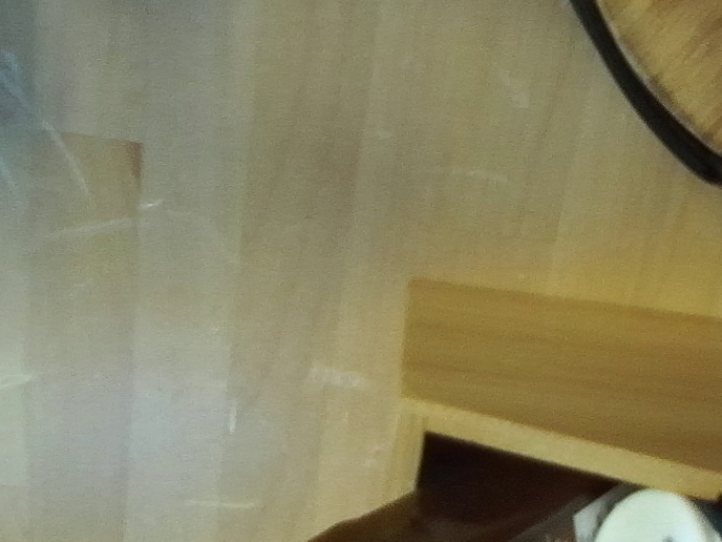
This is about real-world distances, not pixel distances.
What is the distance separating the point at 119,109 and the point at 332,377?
95 millimetres

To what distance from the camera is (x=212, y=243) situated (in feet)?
1.00

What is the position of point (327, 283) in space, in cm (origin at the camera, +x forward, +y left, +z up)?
(30.8, 0.9, -0.3)

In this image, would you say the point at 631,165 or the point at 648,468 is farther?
the point at 631,165

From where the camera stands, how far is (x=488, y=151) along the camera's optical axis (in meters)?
0.29

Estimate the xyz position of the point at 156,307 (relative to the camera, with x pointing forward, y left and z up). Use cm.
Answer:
(31.4, 5.7, -1.0)

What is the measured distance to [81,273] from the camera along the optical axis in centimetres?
31.1

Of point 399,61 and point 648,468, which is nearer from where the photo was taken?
point 648,468

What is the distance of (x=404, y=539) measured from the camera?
0.23 metres

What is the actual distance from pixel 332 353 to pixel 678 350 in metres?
0.10

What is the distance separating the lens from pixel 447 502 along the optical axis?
0.812ft

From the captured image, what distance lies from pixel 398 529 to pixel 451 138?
10.6 cm

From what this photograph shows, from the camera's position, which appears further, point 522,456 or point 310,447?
point 310,447

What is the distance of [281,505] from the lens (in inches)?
13.32

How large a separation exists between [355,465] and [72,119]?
128 millimetres

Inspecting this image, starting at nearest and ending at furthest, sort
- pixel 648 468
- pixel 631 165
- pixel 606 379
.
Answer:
pixel 648 468 → pixel 606 379 → pixel 631 165

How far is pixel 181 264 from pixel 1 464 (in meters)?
0.09

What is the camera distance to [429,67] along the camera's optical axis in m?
0.28

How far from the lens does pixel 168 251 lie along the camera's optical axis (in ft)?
1.01

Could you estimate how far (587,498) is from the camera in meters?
0.26

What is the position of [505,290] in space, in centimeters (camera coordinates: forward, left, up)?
(30.7, -4.1, -0.6)

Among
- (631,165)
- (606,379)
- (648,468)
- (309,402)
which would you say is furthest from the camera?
(309,402)

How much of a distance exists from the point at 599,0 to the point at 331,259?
10.3cm
